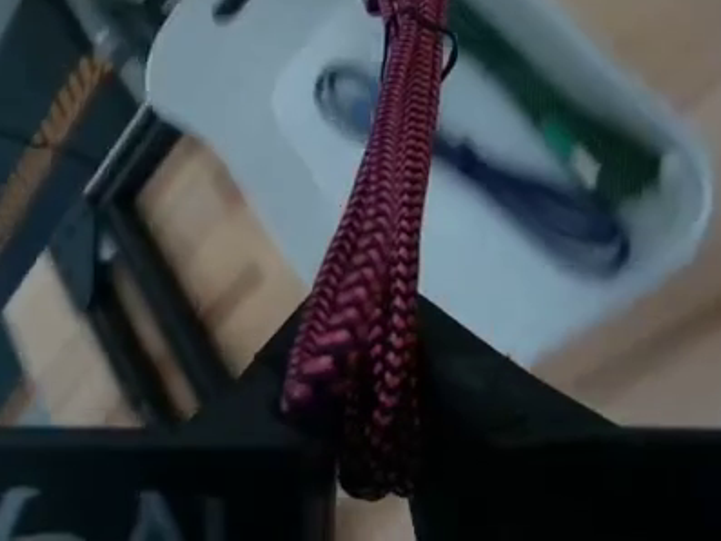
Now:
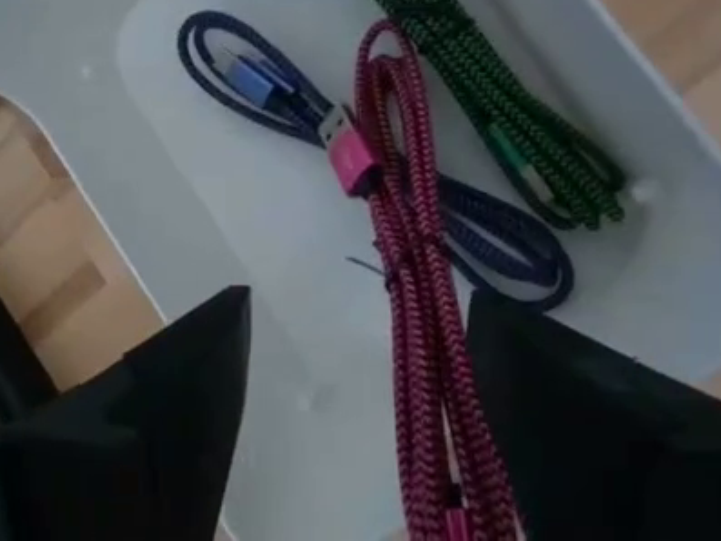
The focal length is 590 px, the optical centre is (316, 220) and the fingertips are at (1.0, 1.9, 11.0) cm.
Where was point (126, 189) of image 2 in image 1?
[276, 197]
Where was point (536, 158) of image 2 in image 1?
[587, 135]
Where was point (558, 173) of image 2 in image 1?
[606, 144]
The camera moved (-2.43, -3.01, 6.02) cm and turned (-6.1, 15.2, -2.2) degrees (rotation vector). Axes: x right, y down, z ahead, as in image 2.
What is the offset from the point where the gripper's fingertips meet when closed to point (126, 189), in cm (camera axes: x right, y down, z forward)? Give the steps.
Match in image 1: (276, 197)
Lens distortion: small
With the camera's turn undone = (276, 197) rotated by (6.1, -15.2, 2.2) degrees = (113, 125)
Shift in y = 125 − 189 = -64 px
Pixels from centre = 125 − 220 = -95 px
Depth = (focal length × move down − pixels from centre × move ahead) / shift = (590 × (-3.01) − (-95) × 6.02) / (-64) = (-1775.9 − (-571.9)) / (-64) = -1204 / (-64) = 18.8 cm
Right of the camera = (x − centre x) × depth / focal length = (126 − 316) × 18.8 / 590 = -6.1 cm
Down from the camera = (y − centre y) × depth / focal length = (189 − 220) × 18.8 / 590 = -1.0 cm
From the fingertips = (right, down, depth) − fingertips = (-6.1, -1.0, 18.8) − (1.0, 1.9, 11.0) = (-7.1, -2.9, 7.8) cm
Between the fingers? no
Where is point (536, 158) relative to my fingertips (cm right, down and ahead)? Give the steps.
Match in image 1: (587, 135)
Lens distortion: small
With the camera's turn undone = (587, 135) rotated by (6.1, -15.2, 2.2) degrees = (422, 86)
Shift in x = 422 − 536 = -114 px
Pixels from centre = 422 − 316 = 106 px
Depth = (focal length × move right − pixels from centre × move ahead) / shift = (590 × (-2.43) − 106 × 6.02) / (-114) = (-1433.7 − 638.12) / (-114) = -2071.82 / (-114) = 18.2 cm
Right of the camera = (x − centre x) × depth / focal length = (536 − 316) × 18.2 / 590 = 6.8 cm
Down from the camera = (y − centre y) × depth / focal length = (158 − 220) × 18.2 / 590 = -1.9 cm
From the fingertips = (right, down, depth) − fingertips = (6.8, -1.9, 18.2) − (1.0, 1.9, 11.0) = (5.8, -3.8, 7.2) cm
Between the fingers? no
